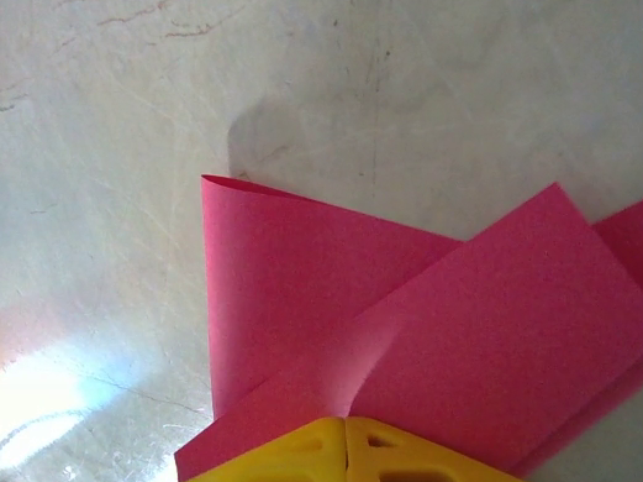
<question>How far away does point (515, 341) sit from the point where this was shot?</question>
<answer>2.5 inches</answer>
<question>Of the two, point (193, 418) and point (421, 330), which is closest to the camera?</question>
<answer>point (421, 330)</answer>
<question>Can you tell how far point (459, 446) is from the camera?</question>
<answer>2.9 inches</answer>
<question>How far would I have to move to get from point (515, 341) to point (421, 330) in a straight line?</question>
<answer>0.5 inches</answer>
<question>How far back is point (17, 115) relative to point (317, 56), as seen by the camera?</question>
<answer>2.1 inches</answer>
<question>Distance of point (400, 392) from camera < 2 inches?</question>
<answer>no</answer>
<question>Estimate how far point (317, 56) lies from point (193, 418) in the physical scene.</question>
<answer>3.8 inches</answer>
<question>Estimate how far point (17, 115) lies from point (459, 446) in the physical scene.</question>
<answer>5.0 inches</answer>
